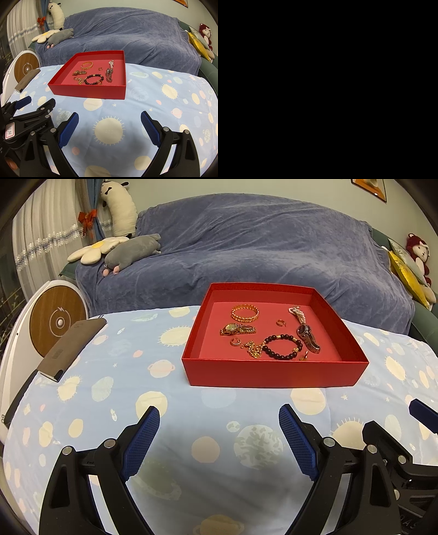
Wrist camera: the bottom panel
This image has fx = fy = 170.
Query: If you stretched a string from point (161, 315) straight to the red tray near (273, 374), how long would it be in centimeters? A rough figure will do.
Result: I'd say 28cm.
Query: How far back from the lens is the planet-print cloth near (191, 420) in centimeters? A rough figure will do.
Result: Maybe 18cm.
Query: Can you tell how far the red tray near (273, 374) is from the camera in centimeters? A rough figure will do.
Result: About 19cm from the camera.
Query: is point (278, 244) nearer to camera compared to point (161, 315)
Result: No.
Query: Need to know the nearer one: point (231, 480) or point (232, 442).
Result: Point (231, 480) is nearer the lens.
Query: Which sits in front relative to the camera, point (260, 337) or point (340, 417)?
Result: Point (340, 417) is the nearer one.
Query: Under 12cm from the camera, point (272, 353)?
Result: No.
